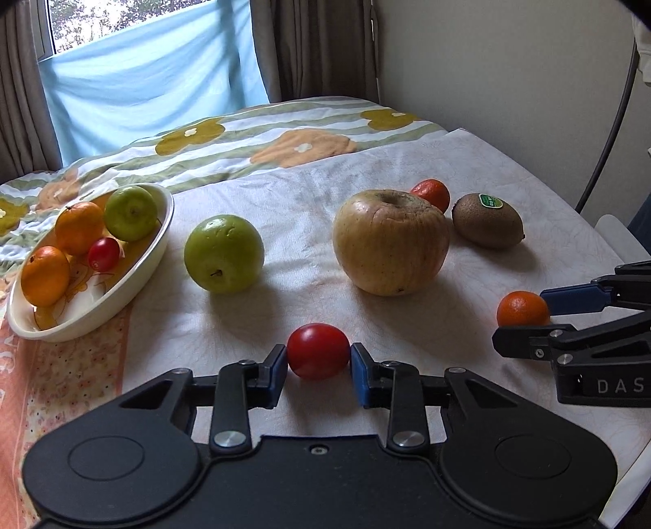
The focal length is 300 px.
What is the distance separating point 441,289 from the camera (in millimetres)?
200

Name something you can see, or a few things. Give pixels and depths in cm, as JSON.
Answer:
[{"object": "small red tomato", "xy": [318, 351], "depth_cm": 14.2}, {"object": "large yellow apple", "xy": [391, 241], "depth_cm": 15.8}, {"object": "green apple", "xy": [223, 253], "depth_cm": 17.9}, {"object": "kiwi", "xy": [487, 220], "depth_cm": 20.7}, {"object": "cream bowl", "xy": [165, 228], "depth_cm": 20.9}]

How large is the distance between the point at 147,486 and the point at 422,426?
0.06 metres

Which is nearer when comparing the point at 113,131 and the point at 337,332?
the point at 337,332

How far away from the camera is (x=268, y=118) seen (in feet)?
3.16

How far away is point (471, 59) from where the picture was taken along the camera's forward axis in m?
0.70

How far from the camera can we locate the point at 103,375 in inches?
6.47

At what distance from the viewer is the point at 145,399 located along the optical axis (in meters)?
0.08

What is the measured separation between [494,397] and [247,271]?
15.6 centimetres

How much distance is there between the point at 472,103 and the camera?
2.648 ft

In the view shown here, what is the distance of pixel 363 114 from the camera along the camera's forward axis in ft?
3.22

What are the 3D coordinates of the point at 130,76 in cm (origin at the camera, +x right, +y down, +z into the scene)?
(-90.3, -98.8, 98.3)

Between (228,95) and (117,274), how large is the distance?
144.8 cm

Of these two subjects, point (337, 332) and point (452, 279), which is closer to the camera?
point (337, 332)

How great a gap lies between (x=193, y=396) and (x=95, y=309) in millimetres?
129

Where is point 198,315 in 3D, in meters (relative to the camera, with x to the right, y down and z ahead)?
(-0.083, 0.022, 0.197)

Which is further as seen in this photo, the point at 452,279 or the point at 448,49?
the point at 448,49

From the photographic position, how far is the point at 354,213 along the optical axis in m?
0.17
